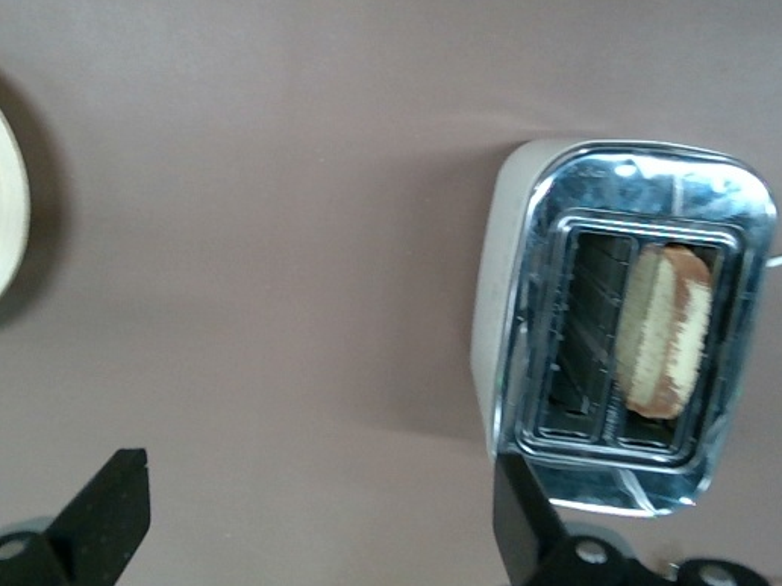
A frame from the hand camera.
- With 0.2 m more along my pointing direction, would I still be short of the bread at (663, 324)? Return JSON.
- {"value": false}
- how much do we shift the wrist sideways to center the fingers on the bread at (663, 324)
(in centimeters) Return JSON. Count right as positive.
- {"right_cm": 18.3}
